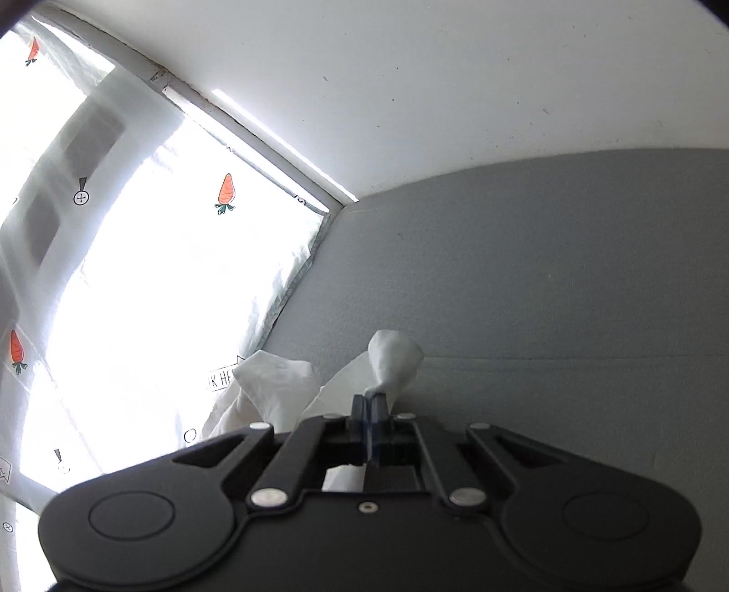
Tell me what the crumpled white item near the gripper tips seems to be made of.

Thin, soft fabric or paper

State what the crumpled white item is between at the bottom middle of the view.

The gripper's fingertips

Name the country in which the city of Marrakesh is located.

Marrakesh is located in Morocco.

Work out how far the carrot-printed sheet near (159,272) is from the camera's viewpoint. Report lengths in inches. Number only.

18.3

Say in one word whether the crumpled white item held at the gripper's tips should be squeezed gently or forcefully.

Gently

